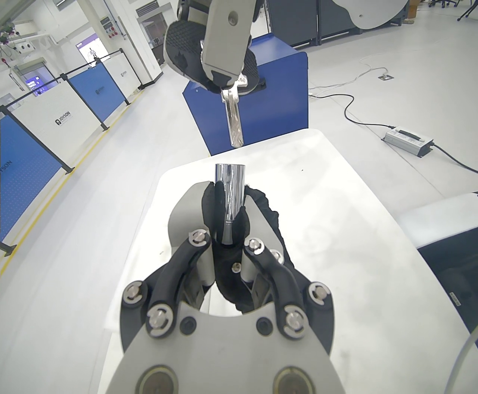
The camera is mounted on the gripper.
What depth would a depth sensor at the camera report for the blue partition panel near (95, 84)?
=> 143.5 inches
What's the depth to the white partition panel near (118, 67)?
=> 173.5 inches
